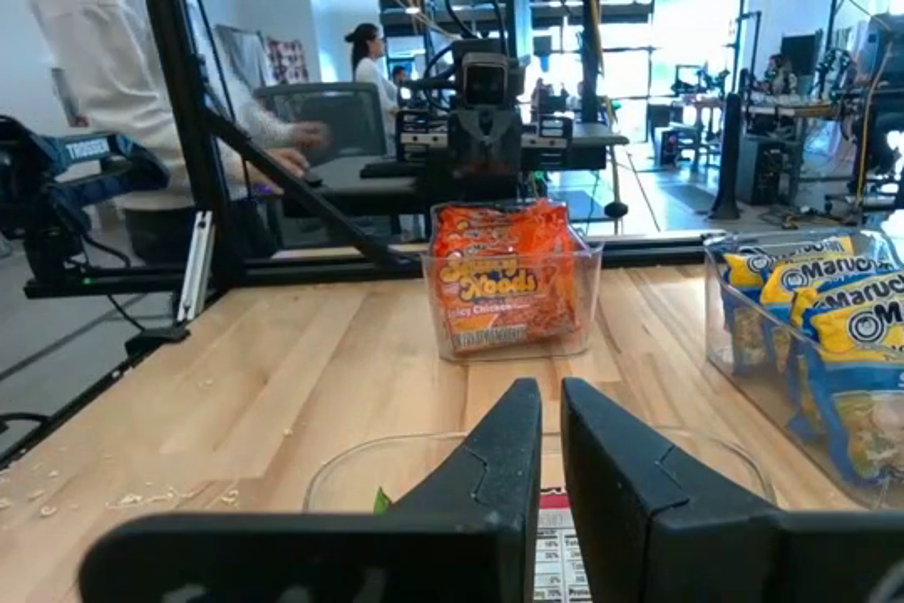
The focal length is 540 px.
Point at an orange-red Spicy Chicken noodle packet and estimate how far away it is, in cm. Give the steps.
Position in the image: (501, 277)
Endpoints: (434, 281), (573, 272)
Apparent size = √((573 − 434)² + (281 − 272)²) = 139 px
Actual size ≈ 13.4 cm
Depth = focal length × actual size / apparent size = 540 × 13.4 / 139 = 52.1 cm
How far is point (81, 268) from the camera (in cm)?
76.5
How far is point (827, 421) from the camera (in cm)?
35.0
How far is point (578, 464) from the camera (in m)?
0.09
